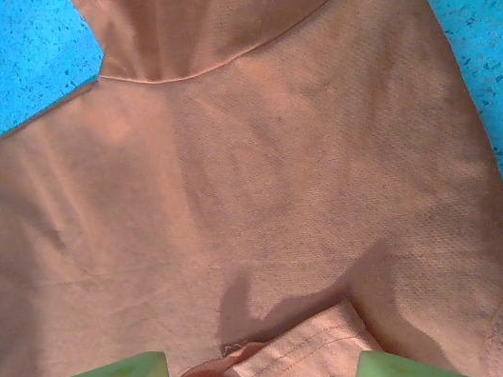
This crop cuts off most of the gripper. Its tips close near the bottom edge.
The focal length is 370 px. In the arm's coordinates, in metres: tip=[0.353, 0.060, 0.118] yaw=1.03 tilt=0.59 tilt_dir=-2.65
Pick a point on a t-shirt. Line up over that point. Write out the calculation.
T-shirt: pixel (268, 200)
Spot straight below the gripper: (367, 269)
Error right in the picture ~ -0.054 m
Error up in the picture ~ 0.032 m
Picture right, in the arm's axes = (cos(yaw), sin(yaw)) = (cos(1.03), sin(1.03)) = (0.515, 0.857)
Picture up, in the arm's axes = (-sin(yaw), cos(yaw)) = (-0.857, 0.515)
Move = error right * picture right + error up * picture up = -0.054 * (0.515, 0.857) + 0.032 * (-0.857, 0.515) = (-0.055, -0.030) m
New position = tip + move = (0.353, 0.060) + (-0.055, -0.030) = (0.298, 0.030) m
Distance to move = sqrt((-0.055)**2 + (-0.030)**2) = 0.063 m
Lined up already (within 0.02 m)? 0.063 >= 0.02, so no
